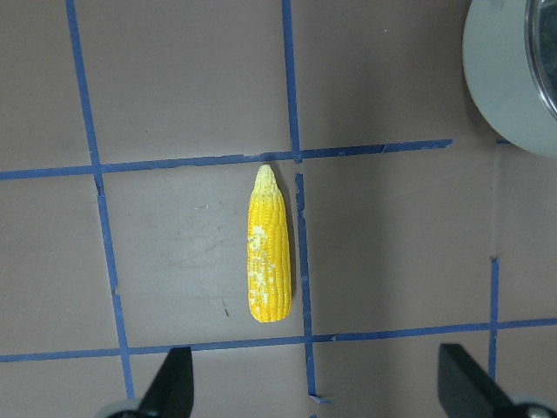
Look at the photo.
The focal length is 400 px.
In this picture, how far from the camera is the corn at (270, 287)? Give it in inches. Looks like 18.6in.
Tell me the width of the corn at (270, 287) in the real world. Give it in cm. Approximately 4.8cm.
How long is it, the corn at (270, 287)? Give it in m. It's 0.186m long.
